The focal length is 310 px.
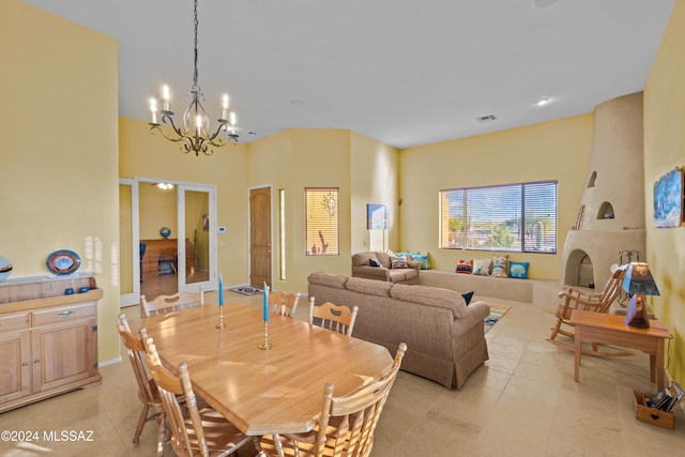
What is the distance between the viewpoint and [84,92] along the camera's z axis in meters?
3.18

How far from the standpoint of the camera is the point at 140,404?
268cm

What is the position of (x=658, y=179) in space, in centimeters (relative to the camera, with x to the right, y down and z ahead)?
(359, -56, 354)

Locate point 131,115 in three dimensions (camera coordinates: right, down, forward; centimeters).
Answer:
(-377, -202, 555)

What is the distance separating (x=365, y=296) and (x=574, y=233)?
13.7 ft

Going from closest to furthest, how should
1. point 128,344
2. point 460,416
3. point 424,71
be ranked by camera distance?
point 128,344
point 460,416
point 424,71

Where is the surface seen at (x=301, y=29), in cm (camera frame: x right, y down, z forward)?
(-43, -208, 326)

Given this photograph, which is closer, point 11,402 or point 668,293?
point 11,402

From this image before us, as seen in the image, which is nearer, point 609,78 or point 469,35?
point 469,35

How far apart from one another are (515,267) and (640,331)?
3890 millimetres

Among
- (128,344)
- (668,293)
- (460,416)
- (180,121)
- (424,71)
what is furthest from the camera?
(180,121)

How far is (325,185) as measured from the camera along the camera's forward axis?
257 inches

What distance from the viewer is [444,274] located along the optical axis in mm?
6934

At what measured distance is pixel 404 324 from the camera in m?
3.08

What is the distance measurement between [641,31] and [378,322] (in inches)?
164

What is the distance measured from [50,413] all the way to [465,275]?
653cm

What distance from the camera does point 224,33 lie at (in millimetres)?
3281

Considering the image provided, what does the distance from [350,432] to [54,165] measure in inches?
141

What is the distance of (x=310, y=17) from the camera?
10.1 ft

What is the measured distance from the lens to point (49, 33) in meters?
2.99

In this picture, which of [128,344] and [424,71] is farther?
[424,71]

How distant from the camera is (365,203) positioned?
7.07 meters

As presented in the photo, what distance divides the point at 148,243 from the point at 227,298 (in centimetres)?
347
